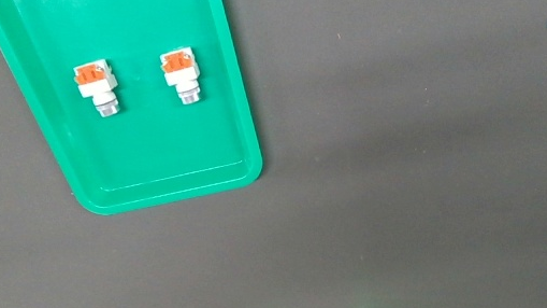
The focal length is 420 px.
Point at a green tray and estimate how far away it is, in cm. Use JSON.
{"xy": [140, 147], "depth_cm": 56.7}
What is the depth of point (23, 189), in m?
0.598
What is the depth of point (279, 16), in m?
0.491
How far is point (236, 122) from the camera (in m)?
0.545
